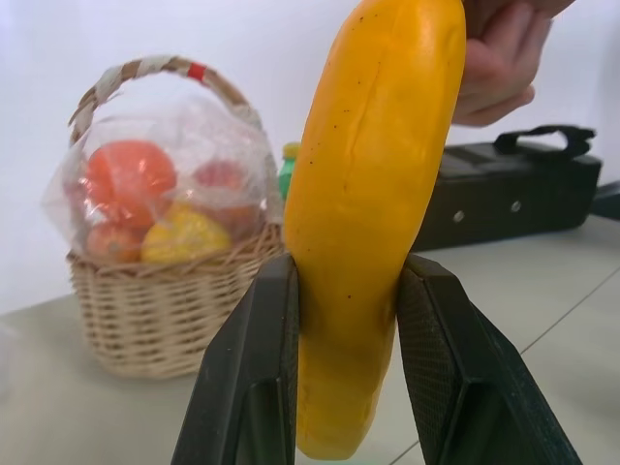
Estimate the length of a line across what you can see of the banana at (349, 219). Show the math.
Real size ≈ 3.2 cm
Edge pixels: (286, 203), (416, 236)
Size in the image = √((416 - 286)² + (236 - 203)²) = 134 px
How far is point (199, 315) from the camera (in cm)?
30.7
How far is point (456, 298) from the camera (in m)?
0.072
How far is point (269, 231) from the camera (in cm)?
36.2
